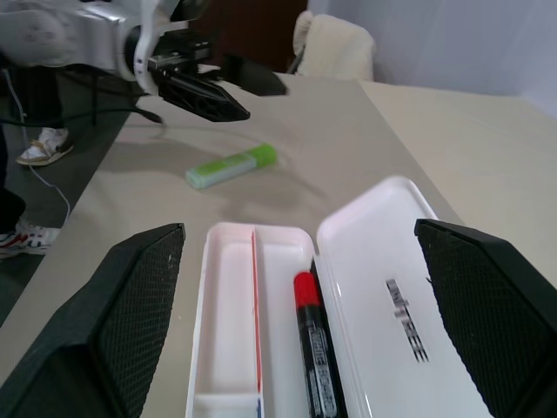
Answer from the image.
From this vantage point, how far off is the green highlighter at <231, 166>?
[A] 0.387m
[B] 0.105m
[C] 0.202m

[A] 0.387m

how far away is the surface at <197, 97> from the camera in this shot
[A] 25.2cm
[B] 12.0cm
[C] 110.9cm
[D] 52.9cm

[A] 25.2cm

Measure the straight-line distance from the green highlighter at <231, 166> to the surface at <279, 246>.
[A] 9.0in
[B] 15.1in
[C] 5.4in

[C] 5.4in

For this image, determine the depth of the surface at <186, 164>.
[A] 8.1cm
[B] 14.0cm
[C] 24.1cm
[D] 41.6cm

[D] 41.6cm

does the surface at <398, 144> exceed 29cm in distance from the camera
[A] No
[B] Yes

[B] Yes

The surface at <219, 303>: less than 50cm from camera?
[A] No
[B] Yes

[B] Yes

